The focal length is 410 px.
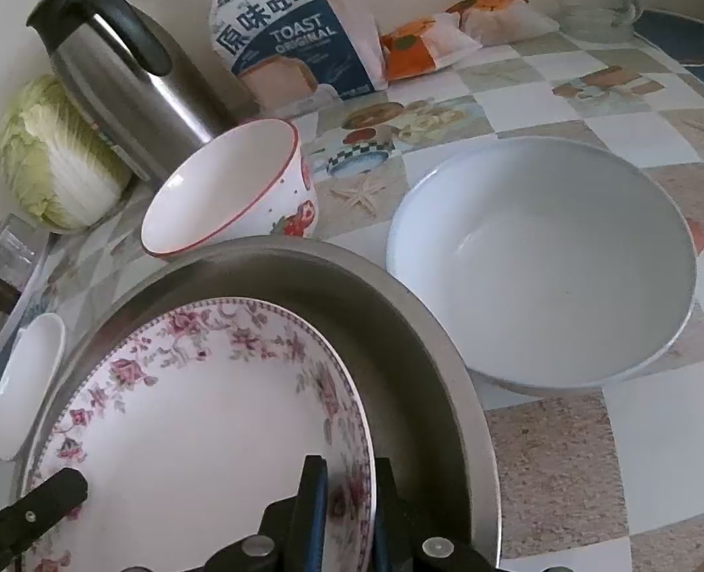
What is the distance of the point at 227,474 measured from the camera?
151 mm

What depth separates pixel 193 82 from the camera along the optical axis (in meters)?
0.369

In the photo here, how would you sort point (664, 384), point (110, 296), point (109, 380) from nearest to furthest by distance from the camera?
point (664, 384) → point (109, 380) → point (110, 296)

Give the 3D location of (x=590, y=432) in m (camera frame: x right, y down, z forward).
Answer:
(0.095, 0.053, 0.133)

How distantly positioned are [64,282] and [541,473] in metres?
0.521

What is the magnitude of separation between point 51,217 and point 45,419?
13.89 inches

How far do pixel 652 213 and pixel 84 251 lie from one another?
545mm

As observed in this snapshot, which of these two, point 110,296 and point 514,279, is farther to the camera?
point 110,296

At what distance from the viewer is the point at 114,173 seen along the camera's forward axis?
1.412 ft

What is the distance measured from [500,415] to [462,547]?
89 millimetres

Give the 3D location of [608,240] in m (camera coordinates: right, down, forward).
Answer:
(0.103, -0.023, 0.141)

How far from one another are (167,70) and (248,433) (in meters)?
0.316

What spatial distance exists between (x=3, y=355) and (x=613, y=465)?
2.157 ft

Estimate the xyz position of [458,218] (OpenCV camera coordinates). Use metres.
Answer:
(0.045, -0.030, 0.170)

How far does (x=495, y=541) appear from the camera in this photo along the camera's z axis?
78 mm

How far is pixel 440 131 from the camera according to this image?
27.8 centimetres

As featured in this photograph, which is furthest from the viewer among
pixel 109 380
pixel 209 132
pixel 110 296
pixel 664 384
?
pixel 209 132

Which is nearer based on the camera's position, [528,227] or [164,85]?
[528,227]

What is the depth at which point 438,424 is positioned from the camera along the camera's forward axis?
0.357 ft

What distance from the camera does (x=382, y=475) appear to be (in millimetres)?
103

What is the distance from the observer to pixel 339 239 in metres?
0.249

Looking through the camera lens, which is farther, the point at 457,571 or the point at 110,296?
the point at 110,296

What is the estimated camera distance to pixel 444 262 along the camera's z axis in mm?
164
